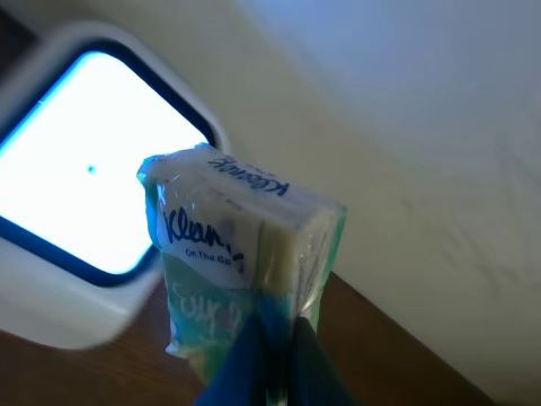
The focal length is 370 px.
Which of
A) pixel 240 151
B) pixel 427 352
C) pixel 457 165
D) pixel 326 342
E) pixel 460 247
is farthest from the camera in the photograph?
pixel 427 352

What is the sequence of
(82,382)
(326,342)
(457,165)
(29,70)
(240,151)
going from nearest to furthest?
1. (29,70)
2. (82,382)
3. (457,165)
4. (240,151)
5. (326,342)

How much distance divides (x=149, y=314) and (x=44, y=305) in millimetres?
95

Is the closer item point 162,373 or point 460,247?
point 162,373

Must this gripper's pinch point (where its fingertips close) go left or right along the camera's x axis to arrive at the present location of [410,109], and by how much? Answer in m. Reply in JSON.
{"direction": "right", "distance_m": 0.074}

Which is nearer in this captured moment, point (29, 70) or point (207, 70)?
point (29, 70)

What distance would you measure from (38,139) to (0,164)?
1.5cm

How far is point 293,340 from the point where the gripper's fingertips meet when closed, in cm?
1.5

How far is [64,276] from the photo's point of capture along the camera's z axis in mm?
142

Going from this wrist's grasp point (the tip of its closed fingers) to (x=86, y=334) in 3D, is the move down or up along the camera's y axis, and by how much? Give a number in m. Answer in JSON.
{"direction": "down", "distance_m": 0.020}

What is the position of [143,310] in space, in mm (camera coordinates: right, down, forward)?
(-78, 67, 228)

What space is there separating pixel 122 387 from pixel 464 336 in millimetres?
378

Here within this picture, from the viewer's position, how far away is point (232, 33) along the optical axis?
7.25 inches

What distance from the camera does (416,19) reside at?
15.6 cm

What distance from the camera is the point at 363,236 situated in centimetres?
30.4

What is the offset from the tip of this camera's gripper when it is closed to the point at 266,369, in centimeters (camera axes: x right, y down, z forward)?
(-0.2, 0.2, -1.4)

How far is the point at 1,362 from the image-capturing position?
0.569 ft

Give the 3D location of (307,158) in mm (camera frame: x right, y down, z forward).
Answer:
(25, -30, 244)

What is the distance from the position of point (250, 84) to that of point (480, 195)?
0.161 metres

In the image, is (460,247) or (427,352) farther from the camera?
(427,352)

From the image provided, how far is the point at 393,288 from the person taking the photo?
365 millimetres

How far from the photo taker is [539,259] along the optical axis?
26.9 cm

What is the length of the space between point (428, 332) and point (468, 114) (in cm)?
33.0

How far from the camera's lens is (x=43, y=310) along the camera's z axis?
0.463ft

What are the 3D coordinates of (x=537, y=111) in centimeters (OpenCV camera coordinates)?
(13.1, -4.5, 17.5)

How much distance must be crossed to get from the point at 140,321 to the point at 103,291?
0.083 metres

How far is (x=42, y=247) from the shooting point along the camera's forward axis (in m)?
0.138
